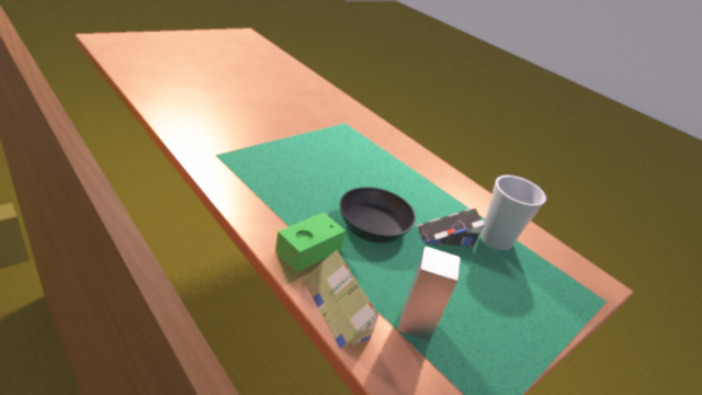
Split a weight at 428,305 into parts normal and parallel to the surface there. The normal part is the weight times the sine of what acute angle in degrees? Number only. 0
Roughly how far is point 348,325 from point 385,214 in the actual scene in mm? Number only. 274
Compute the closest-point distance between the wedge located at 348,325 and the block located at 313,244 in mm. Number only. 15
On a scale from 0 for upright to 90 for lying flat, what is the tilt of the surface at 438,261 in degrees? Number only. 90
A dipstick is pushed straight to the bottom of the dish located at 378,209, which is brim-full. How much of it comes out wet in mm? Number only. 27
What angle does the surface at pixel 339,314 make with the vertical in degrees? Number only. 44
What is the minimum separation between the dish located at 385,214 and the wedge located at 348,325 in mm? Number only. 84
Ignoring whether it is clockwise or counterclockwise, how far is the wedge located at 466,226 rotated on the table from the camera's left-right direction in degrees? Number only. 6
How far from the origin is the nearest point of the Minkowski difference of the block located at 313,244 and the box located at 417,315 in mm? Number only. 136
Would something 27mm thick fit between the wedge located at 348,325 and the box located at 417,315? yes
